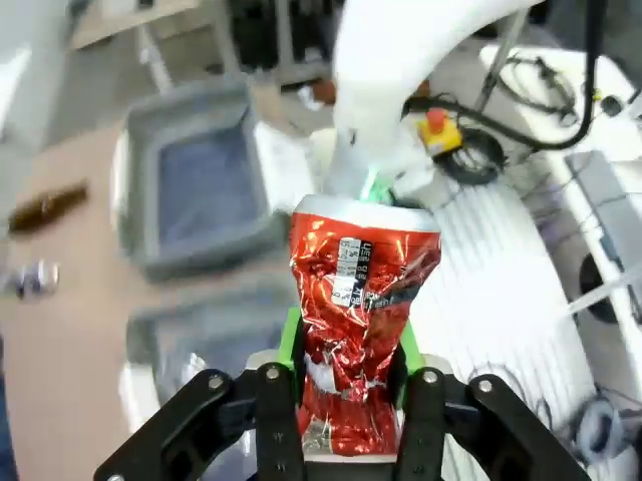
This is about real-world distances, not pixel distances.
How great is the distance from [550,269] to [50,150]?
111.7 centimetres

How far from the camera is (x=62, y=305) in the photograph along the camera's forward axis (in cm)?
50.1

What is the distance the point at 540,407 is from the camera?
548 millimetres

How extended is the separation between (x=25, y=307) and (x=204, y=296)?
40.8 centimetres

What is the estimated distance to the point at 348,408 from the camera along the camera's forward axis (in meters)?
0.12

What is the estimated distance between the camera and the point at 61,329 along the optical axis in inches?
19.08

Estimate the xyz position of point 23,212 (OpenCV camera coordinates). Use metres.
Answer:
(-0.560, -0.062, 0.519)

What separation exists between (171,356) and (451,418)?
0.42 meters

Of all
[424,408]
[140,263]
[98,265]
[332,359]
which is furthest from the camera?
[98,265]

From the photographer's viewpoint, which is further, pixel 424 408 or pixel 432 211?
pixel 432 211

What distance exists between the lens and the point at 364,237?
10.5cm

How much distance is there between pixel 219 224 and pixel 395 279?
47.4 centimetres

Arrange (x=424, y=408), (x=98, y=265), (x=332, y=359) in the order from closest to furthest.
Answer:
(x=424, y=408), (x=332, y=359), (x=98, y=265)

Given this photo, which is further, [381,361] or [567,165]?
[567,165]

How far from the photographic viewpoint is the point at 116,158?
0.49 meters

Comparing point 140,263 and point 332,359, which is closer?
point 332,359

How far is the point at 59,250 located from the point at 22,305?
13.1cm

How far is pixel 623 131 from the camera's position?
0.67m

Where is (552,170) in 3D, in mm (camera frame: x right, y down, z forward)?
(484, -158, 644)

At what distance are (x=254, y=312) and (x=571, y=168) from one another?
68.4 cm

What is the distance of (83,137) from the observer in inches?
25.23

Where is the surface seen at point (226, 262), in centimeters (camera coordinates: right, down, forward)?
(-13.0, 2.2, 48.7)

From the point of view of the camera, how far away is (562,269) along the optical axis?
69.6 cm
